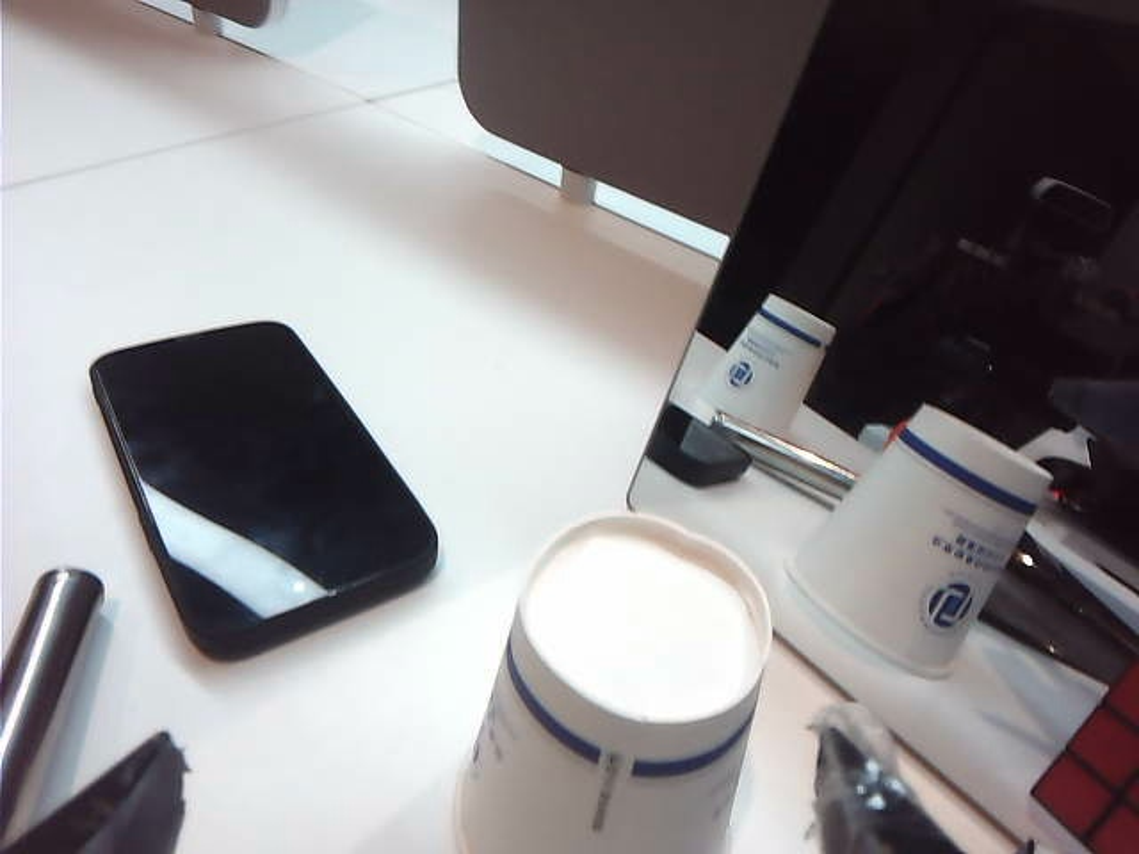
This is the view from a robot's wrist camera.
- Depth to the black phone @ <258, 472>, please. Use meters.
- 0.29 m, roughly.
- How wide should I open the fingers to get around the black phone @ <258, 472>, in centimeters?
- About 8 cm, judging by the image.
